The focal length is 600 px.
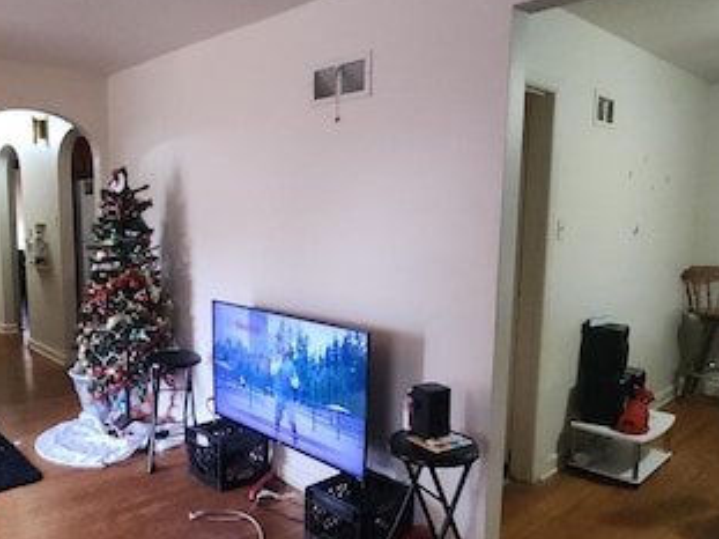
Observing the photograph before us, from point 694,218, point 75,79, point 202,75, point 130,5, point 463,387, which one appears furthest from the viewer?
point 694,218

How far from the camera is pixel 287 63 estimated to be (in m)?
3.16

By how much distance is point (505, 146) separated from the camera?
235 centimetres

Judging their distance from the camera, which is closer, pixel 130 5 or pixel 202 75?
pixel 130 5

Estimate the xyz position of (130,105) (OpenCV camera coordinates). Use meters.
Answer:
(-1.72, -1.21, 4.40)

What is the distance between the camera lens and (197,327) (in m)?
3.97

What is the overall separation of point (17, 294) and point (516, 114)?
6.26m

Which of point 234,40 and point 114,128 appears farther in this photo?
point 114,128

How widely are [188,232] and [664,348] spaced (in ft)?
12.3

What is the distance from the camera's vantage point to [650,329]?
15.3ft

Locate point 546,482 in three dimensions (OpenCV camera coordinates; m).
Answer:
(1.04, 1.21, 3.47)

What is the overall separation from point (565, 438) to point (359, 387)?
5.47ft

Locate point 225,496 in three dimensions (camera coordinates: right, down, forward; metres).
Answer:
(-0.74, 1.23, 3.13)

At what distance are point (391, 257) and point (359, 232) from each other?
23 cm

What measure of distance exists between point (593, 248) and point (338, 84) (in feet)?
6.17

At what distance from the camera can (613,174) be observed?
12.8ft

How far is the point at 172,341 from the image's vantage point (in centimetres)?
401

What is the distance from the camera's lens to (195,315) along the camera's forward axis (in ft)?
13.1

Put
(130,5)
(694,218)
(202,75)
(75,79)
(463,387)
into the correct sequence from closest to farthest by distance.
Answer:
(463,387), (130,5), (202,75), (75,79), (694,218)

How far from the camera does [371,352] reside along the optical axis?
2745 millimetres

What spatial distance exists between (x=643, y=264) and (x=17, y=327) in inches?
255

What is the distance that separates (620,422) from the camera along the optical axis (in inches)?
139

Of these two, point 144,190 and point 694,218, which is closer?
point 144,190
